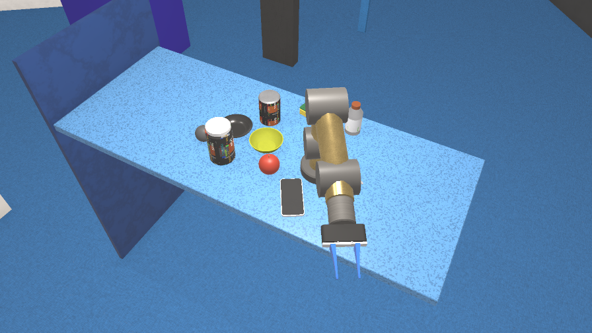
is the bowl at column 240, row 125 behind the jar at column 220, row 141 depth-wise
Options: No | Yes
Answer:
Yes
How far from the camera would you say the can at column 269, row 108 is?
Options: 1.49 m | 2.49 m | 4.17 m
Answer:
1.49 m
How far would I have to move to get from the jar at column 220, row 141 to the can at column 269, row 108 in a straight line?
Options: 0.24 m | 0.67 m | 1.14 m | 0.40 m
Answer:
0.24 m
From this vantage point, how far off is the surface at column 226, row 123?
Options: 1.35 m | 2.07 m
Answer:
1.35 m
